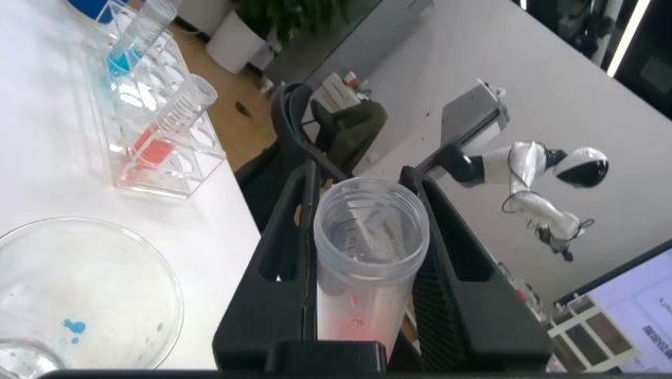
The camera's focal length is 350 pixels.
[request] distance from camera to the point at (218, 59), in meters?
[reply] 2.84 m
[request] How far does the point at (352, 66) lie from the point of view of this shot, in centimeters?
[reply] 337 cm
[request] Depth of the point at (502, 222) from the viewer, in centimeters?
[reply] 276 cm
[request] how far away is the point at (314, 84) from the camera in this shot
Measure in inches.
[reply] 129 in
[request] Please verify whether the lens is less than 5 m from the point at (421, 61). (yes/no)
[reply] yes
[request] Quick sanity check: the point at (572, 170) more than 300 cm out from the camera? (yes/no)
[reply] no
